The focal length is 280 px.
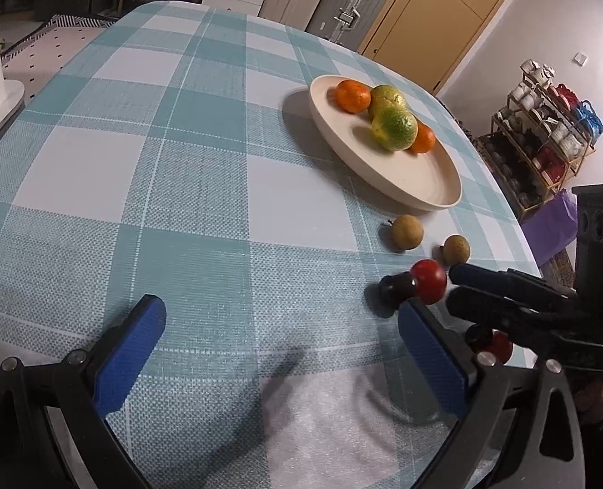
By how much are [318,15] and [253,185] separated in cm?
194.1

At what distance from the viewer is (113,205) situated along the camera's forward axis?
147 millimetres

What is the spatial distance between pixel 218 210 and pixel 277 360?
103 mm

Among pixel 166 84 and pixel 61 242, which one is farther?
pixel 166 84

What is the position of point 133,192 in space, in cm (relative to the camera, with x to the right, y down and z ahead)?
(-11.0, -3.3, 15.8)

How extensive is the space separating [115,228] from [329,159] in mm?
200

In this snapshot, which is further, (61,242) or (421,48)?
(421,48)

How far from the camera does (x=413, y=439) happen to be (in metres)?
0.153

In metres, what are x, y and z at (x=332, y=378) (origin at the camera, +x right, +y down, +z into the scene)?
(0.020, 0.083, 0.157)

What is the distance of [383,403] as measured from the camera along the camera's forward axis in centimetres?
16.0

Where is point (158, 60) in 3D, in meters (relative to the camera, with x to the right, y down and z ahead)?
(-0.165, -0.211, 0.241)

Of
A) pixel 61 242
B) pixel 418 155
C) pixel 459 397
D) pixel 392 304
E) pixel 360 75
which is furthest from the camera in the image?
pixel 360 75

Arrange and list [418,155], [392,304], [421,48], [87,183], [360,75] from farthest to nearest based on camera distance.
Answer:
[421,48] > [360,75] > [418,155] > [392,304] > [87,183]

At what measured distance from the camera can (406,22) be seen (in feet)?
5.958

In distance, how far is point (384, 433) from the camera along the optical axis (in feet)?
0.489

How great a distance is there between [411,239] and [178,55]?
33.4cm

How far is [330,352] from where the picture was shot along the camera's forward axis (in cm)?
16.5

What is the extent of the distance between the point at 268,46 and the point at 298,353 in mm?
440

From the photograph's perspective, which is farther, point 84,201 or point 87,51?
point 87,51

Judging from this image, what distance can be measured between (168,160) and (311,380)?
17.8 cm

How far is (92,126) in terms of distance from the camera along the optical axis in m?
0.164

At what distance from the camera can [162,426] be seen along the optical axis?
104 millimetres

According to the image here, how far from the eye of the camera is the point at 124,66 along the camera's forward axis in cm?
21.4
